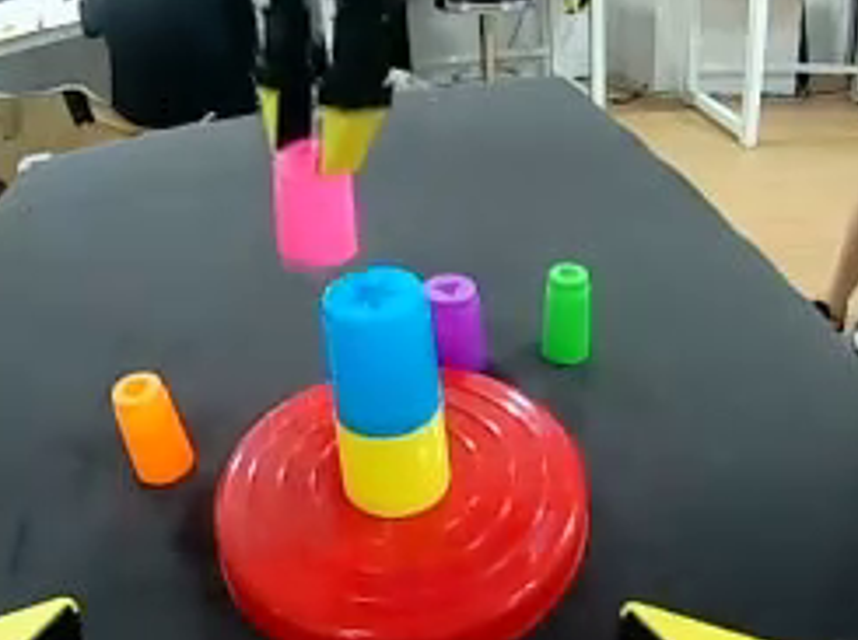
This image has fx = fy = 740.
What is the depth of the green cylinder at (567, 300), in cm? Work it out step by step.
Physical span ≈ 5.5 cm
Edges: (567, 264), (567, 361)
Span in the image = 361 - 264 = 97 px
Depth = focal length × physical span / span in the image = 740 × 5.5 / 97 = 42.0 cm
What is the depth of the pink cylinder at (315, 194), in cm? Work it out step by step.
Physical span ≈ 6.1 cm
Edges: (315, 141), (315, 267)
Span in the image = 267 - 141 = 126 px
Depth = focal length × physical span / span in the image = 740 × 6.1 / 126 = 35.8 cm
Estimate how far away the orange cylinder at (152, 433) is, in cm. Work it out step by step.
Physical span ≈ 6.0 cm
Edges: (127, 376), (173, 481)
Span in the image = √((173 - 127)² + (481 - 376)²) = 115 px
Depth = focal length × physical span / span in the image = 740 × 6.0 / 115 = 38.6 cm
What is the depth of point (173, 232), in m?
0.62
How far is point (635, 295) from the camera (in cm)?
46.0
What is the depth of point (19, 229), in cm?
69.3
